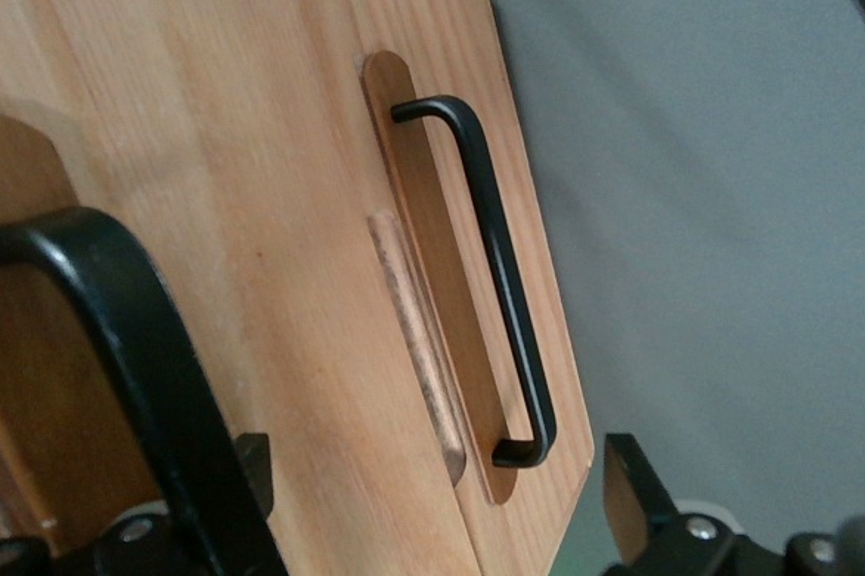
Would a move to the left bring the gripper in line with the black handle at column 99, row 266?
Yes.
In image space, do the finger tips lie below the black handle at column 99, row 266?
Yes.
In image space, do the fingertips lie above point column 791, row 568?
Yes.
